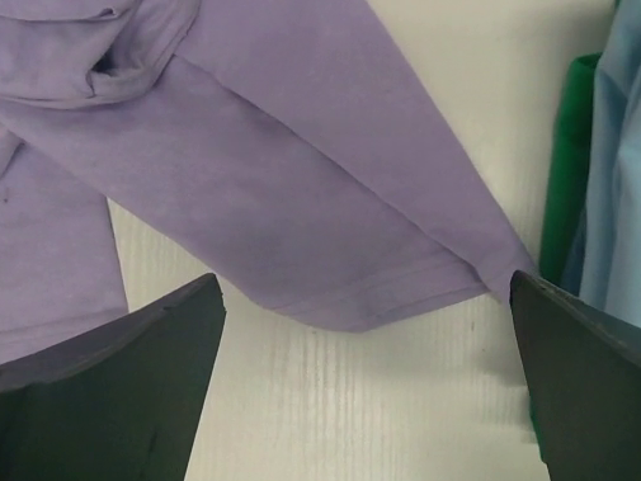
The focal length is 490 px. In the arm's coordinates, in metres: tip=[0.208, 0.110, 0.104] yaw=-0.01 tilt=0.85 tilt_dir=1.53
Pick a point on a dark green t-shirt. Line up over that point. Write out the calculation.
Dark green t-shirt: at (571, 155)
Going straight down, the gripper lands at: (366, 251)
Error right in the image ≈ 0.100 m
Error up in the image ≈ 0.047 m
Image right, in the arm's axes = (cos(yaw), sin(yaw)) = (cos(-0.01), sin(-0.01)) = (1.000, -0.010)
Image up, in the arm's axes = (-sin(yaw), cos(yaw)) = (0.010, 1.000)
Move = error right × image right + error up × image up = 0.100 × (1.000, -0.010) + 0.047 × (0.010, 1.000) = (0.100, 0.046) m
New position = tip + move = (0.208, 0.110) + (0.100, 0.046) = (0.308, 0.156) m
Distance to move = √(0.100² + 0.046²) = 0.110 m
Lined up before moving (within 0.02 m)? 0.110 ≥ 0.02, so no
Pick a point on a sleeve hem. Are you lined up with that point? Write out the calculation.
Sleeve hem: at (383, 295)
Going straight down, the gripper lands at: (366, 251)
Error right in the image ≈ 0.009 m
Error up in the image ≈ -0.022 m
Image right, in the arm's axes = (cos(yaw), sin(yaw)) = (cos(-0.01), sin(-0.01)) = (1.000, -0.010)
Image up, in the arm's axes = (-sin(yaw), cos(yaw)) = (0.010, 1.000)
Move = error right × image right + error up × image up = 0.009 × (1.000, -0.010) + (-0.022) × (0.010, 1.000) = (0.009, -0.022) m
New position = tip + move = (0.208, 0.110) + (0.009, -0.022) = (0.217, 0.088) m
Distance to move = √(0.009² + (-0.022)²) = 0.024 m
Lined up (within 0.02 m)? 0.024 ≥ 0.02, so no
